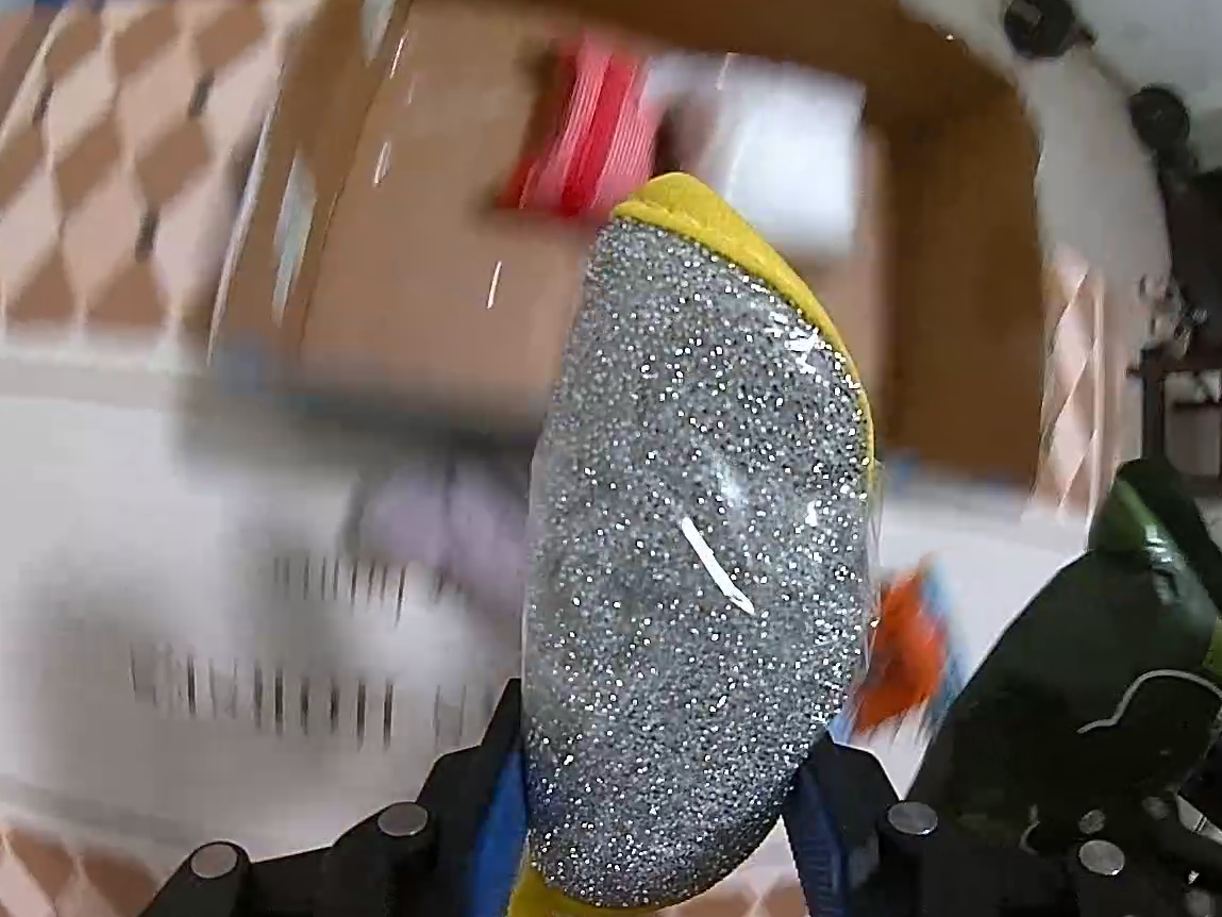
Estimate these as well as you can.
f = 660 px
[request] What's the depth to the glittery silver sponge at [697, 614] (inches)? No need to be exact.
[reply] 3 inches
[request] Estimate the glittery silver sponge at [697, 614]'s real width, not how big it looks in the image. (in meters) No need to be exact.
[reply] 0.05 meters
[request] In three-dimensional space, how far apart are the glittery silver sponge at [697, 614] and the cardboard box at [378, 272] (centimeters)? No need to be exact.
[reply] 18 centimeters
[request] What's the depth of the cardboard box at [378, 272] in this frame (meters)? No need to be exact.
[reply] 0.20 meters
